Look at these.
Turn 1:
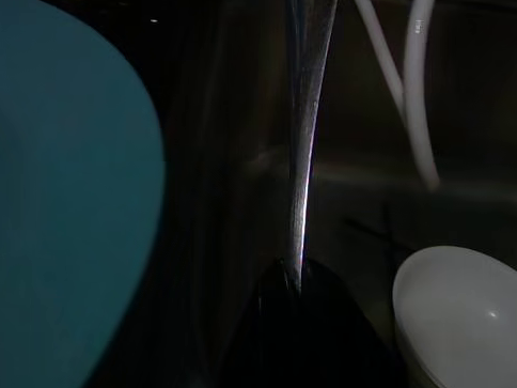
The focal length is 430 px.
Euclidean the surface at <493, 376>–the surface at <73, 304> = 35 cm.
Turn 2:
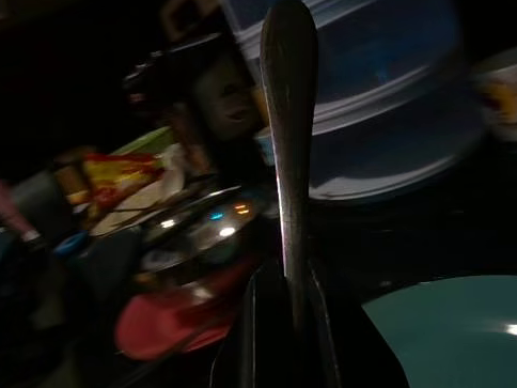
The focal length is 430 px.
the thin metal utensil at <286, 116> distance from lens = 11 cm.
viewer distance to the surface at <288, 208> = 10 cm.
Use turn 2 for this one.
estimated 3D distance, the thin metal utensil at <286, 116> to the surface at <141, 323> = 33 cm.
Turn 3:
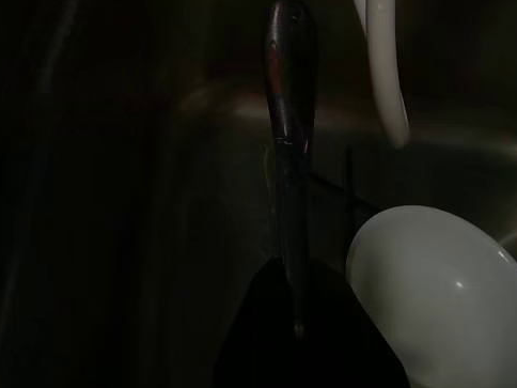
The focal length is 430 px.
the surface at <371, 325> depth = 8 cm.
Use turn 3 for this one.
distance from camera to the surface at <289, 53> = 10 cm.
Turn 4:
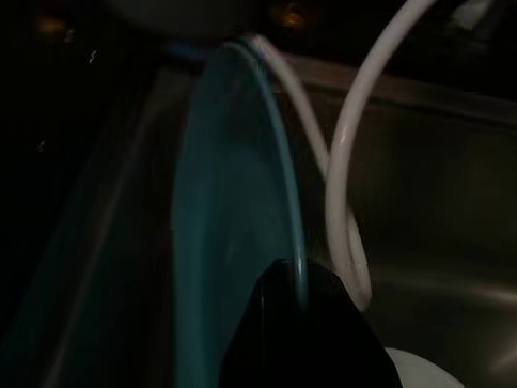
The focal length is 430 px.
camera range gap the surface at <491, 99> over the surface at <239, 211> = 15 cm.
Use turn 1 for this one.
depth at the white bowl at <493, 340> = 35 cm.
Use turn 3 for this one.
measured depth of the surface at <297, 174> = 9 cm.
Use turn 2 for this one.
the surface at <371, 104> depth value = 45 cm.
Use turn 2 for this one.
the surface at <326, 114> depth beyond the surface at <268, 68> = 36 cm.
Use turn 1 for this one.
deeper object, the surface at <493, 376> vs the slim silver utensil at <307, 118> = The surface at <493, 376>.
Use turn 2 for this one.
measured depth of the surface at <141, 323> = 39 cm.
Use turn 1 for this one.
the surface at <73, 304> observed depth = 9 cm.
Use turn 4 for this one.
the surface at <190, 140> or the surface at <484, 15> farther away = The surface at <484, 15>.
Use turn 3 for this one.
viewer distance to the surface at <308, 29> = 10 cm.
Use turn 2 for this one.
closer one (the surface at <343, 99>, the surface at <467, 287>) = The surface at <467, 287>.
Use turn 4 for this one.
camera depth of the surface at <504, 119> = 32 cm.
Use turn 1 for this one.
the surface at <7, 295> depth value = 9 cm.
